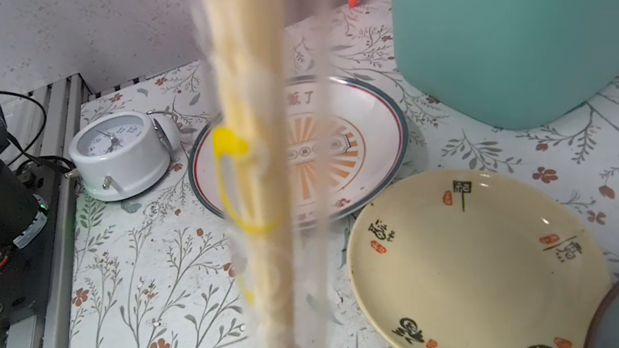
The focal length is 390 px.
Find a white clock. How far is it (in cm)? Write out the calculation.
Pixel: (119, 155)
Edges: (80, 175), (176, 126)
Apparent size = √((176 - 80)² + (175 - 126)²) = 108 px
Physical size ≈ 10.1 cm
Depth = focal length × physical size / apparent size = 390 × 10.1 / 108 = 36.5 cm
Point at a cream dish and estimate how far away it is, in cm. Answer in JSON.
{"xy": [478, 274], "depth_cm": 25.6}
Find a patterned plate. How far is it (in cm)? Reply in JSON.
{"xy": [370, 142], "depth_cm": 35.2}
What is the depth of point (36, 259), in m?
0.337
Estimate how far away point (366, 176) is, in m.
0.323
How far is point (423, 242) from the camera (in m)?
0.281
